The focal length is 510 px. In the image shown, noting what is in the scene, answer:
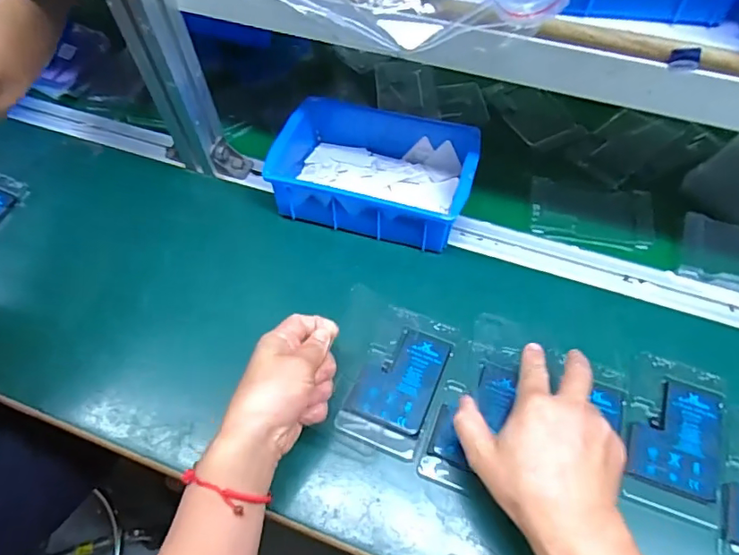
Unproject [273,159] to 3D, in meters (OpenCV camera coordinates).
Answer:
(-0.098, -0.119, 0.523)

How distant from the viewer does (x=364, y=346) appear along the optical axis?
47.5 centimetres

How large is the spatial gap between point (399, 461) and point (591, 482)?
155mm

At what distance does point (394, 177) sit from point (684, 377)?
332 mm

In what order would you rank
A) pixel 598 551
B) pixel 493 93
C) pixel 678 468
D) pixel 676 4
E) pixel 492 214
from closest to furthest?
pixel 598 551 → pixel 676 4 → pixel 678 468 → pixel 492 214 → pixel 493 93

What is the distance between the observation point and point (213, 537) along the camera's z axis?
1.118 ft

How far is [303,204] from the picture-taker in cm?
53.0

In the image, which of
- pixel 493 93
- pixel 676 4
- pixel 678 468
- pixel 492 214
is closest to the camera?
pixel 676 4

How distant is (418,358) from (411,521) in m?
0.133

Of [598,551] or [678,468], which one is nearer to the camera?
[598,551]

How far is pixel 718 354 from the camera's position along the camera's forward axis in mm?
456

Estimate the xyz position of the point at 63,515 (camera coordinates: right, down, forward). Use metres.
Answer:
(-0.399, 0.310, 0.673)

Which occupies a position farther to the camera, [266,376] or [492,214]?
[492,214]

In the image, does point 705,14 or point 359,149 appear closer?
point 705,14

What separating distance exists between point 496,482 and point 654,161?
431 millimetres

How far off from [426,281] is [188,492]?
11.46 inches

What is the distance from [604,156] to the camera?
0.592m

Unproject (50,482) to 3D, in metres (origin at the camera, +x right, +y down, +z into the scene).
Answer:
(-0.395, 0.254, 0.638)

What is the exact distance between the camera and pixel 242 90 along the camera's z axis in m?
0.664

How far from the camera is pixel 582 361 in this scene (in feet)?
1.268

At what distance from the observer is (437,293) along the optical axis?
52.0 centimetres

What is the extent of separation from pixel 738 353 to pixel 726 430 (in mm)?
77

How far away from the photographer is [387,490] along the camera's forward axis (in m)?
0.415
